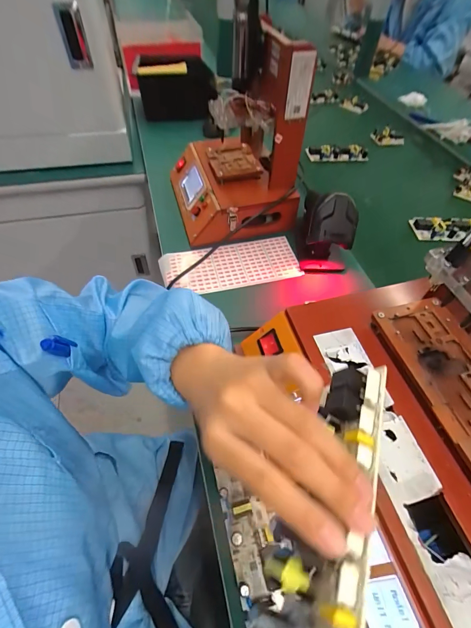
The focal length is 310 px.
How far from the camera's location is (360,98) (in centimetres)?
108.5

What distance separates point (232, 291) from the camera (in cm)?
53.5

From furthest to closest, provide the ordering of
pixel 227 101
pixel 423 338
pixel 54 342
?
pixel 227 101 > pixel 423 338 > pixel 54 342

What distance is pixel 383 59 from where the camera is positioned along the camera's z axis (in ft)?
4.544

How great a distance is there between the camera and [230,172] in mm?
577

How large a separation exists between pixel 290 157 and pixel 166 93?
44.0 centimetres

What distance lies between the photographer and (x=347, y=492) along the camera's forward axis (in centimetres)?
15.0

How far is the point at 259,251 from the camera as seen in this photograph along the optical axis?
0.577 metres

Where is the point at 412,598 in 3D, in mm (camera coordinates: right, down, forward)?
(136, 219, 236)

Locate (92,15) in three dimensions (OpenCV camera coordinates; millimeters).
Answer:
(-283, -593, 611)

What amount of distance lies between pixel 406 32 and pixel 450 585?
2.193 m

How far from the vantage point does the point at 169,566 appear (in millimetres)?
393

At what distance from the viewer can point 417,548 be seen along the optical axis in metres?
0.250

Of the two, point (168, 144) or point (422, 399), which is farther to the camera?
point (168, 144)

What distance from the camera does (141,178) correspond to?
2.830 feet

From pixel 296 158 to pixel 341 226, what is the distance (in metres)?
0.183

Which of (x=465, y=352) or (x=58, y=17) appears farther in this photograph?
(x=58, y=17)

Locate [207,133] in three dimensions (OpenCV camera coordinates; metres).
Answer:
(-0.072, -0.458, 0.780)

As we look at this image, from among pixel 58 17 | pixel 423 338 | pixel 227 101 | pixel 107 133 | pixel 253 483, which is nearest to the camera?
pixel 253 483

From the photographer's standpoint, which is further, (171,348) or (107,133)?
(107,133)

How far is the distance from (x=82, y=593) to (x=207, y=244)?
1.641 ft

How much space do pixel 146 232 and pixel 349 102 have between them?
85.5 centimetres

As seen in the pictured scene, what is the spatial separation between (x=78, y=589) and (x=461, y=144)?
1.246 m
